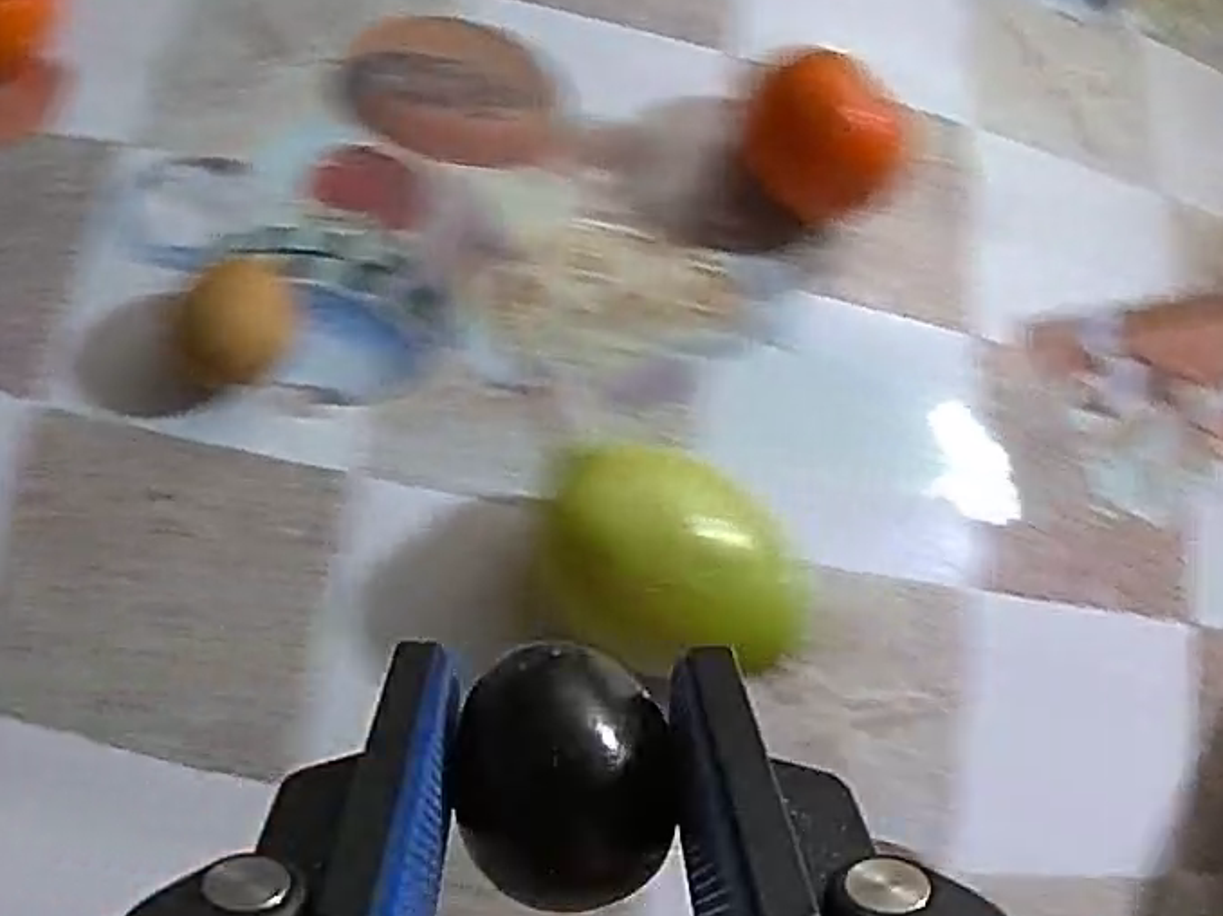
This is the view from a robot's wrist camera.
Input: Would the green fruit at (x=655, y=559) go between two walls 30 mm apart?
Options: Yes | No
Output: No
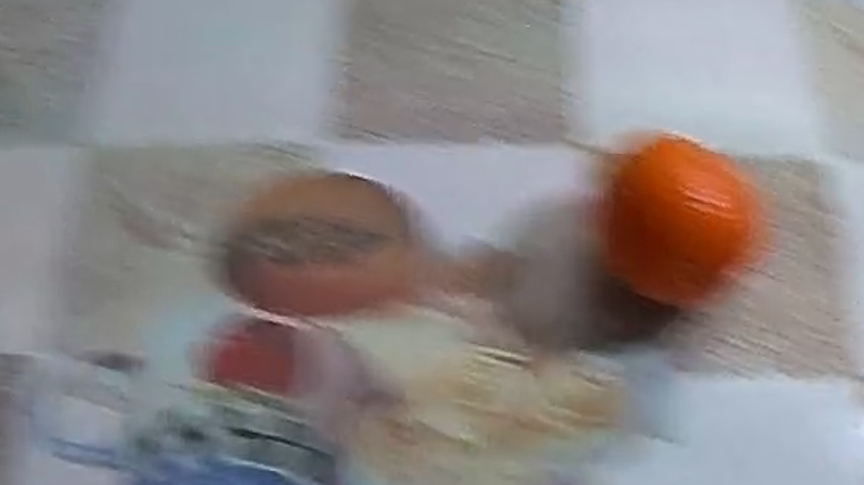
Input: Would the orange at (x=680, y=224) go between two walls 50 mm apart?
Options: Yes | No
Output: Yes
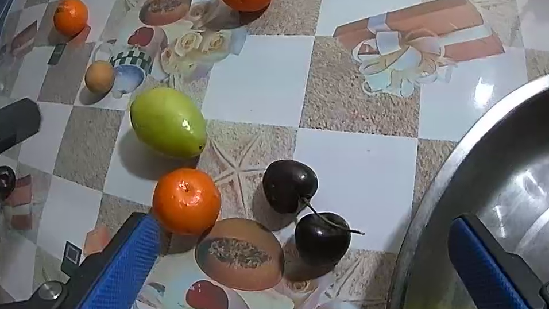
Input: Would the dark cherry at (x=288, y=184) go between two walls 50 mm apart?
Options: No | Yes
Output: Yes
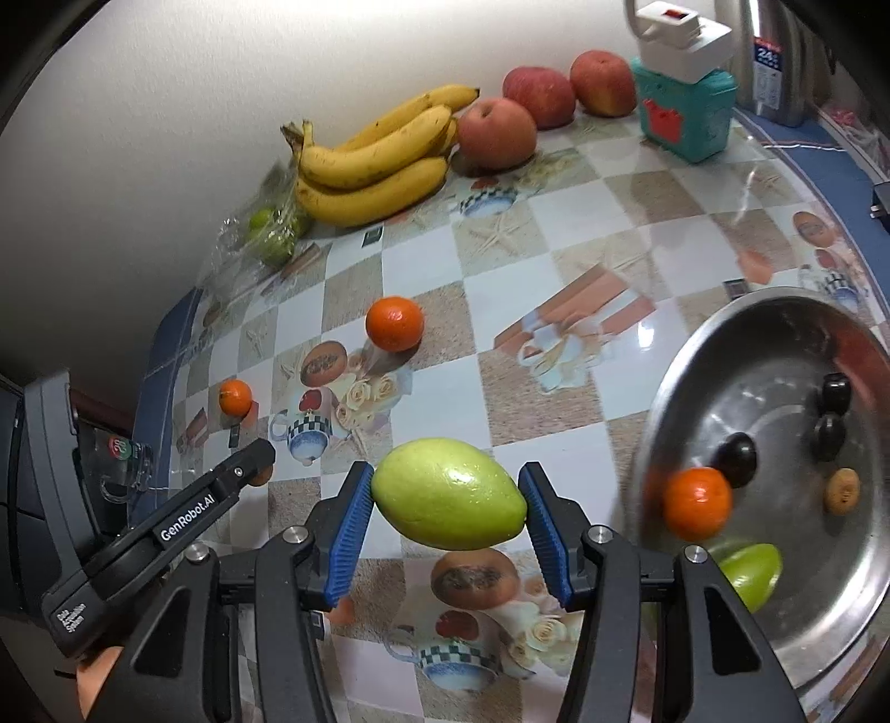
Input: Would the tangerine at (x=394, y=322) go between two walls 80 mm apart?
Options: No | Yes
Output: Yes
